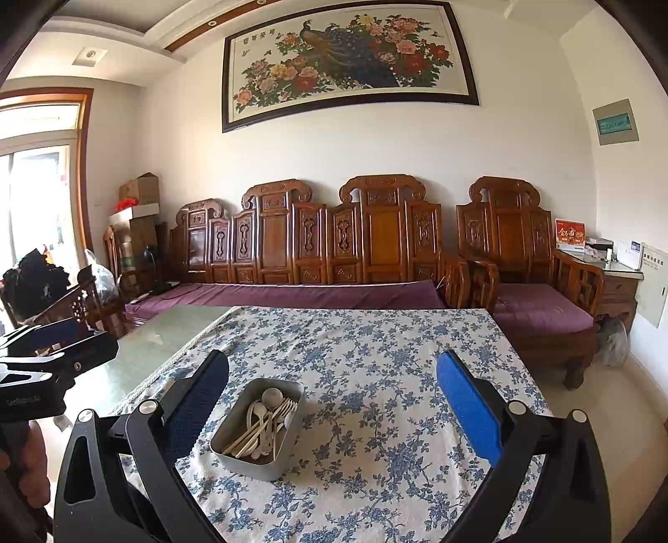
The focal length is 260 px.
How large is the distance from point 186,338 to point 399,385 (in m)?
0.71

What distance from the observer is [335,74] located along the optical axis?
4.252ft

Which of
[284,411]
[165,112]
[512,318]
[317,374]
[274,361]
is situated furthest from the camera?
[165,112]

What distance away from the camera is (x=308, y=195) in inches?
62.17

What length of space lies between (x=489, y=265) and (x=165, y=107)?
2814 millimetres

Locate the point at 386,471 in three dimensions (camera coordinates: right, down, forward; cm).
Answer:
(8.6, 30.0, 32.0)

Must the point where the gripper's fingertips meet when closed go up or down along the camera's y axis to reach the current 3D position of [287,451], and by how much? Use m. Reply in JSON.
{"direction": "down", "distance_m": 0.241}

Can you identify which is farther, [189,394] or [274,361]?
[274,361]

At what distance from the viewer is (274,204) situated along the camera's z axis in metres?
1.64

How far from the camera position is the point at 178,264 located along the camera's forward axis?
1.90 meters

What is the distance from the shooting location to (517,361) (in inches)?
20.15

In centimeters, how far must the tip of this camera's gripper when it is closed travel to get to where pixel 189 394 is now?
7.4

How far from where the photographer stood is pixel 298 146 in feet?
5.02

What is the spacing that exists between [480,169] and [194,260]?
7.135ft

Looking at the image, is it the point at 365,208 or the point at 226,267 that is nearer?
the point at 365,208

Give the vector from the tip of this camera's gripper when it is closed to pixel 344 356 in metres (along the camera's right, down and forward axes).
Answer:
(0.030, 0.159, 0.526)

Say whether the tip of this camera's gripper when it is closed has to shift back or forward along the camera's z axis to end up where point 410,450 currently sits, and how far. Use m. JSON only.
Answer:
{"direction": "forward", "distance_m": 0.223}

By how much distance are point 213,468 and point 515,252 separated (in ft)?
5.62

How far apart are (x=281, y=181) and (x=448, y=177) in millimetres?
1074

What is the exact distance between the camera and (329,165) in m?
1.53

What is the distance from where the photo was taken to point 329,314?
90.7 cm

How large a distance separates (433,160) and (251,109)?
4.292 feet

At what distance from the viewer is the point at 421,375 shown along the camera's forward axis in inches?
21.44

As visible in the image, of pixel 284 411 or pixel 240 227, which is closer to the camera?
pixel 284 411

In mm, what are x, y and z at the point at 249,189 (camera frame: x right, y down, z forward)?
(-579, -646, 1659)

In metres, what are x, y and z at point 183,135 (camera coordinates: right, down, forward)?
(-1.286, -1.264, 1.672)

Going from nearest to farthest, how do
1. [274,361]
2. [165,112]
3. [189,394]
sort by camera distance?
[189,394], [274,361], [165,112]
